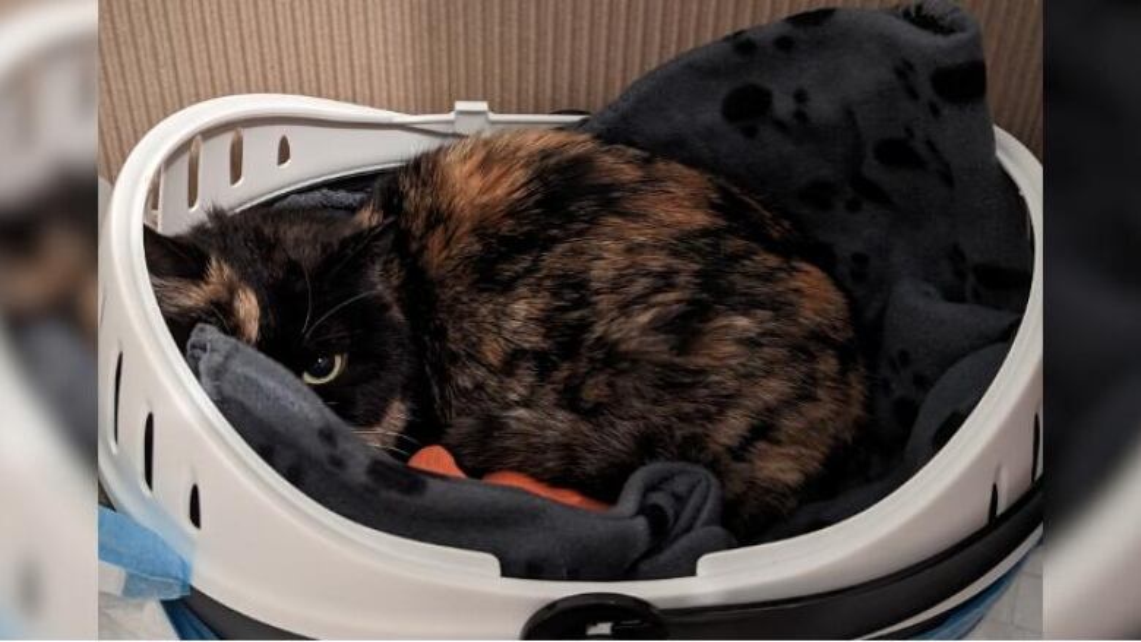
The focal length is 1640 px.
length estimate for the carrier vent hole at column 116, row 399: 4.1 centimeters.
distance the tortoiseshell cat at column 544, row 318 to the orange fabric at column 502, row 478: 8.0 centimeters.
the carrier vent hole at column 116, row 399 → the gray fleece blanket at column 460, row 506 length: 16.7 centimeters.
